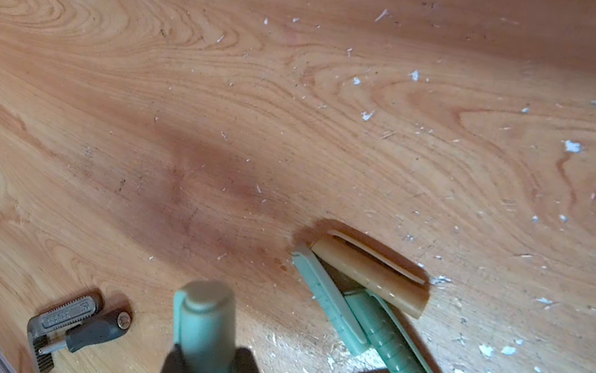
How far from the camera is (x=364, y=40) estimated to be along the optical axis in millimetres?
203

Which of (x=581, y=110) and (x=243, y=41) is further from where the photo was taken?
(x=243, y=41)

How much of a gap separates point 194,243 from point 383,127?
0.476ft

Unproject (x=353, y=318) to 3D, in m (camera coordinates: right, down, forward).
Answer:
(0.025, 0.062, 0.211)

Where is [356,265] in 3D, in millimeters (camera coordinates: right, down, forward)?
(27, 37, 210)

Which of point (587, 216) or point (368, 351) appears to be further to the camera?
point (368, 351)

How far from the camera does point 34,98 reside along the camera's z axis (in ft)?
1.046

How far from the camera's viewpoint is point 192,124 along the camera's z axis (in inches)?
9.85

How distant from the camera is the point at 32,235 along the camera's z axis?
34.4cm

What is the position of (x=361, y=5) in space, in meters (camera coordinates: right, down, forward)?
(0.031, -0.088, 0.201)

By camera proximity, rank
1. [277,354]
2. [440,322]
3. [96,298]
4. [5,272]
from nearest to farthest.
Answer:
1. [440,322]
2. [277,354]
3. [96,298]
4. [5,272]

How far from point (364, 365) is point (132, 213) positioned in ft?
0.614

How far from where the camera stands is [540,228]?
189mm

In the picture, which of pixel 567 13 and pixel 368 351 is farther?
pixel 368 351

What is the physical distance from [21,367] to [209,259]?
1.011 feet

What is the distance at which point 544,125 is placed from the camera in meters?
0.183

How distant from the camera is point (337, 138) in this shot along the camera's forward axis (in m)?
0.215

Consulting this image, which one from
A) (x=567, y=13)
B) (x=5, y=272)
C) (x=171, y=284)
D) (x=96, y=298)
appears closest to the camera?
(x=567, y=13)

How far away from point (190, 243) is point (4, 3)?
12.51 inches

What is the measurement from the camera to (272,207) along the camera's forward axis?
0.235 metres

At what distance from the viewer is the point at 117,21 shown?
26.6 cm

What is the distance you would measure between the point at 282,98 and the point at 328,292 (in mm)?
103
